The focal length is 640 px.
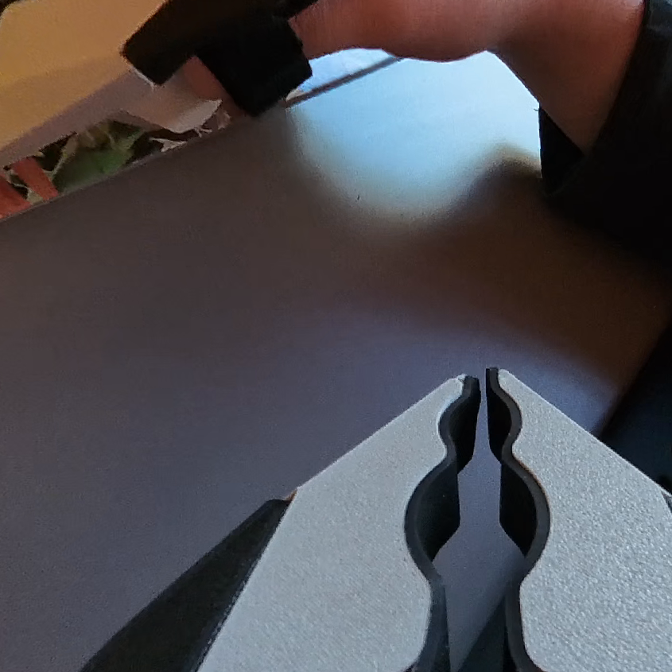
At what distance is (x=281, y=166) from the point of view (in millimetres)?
250

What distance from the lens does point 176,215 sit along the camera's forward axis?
0.22 metres

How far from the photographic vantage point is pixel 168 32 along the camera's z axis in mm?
163

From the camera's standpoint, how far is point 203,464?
0.597 ft

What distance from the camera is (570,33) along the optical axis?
0.834 feet

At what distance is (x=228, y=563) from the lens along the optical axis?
8.7 cm

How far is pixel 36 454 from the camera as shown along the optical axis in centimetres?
17.0

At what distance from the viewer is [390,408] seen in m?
0.21

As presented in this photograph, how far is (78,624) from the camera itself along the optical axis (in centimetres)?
15.3
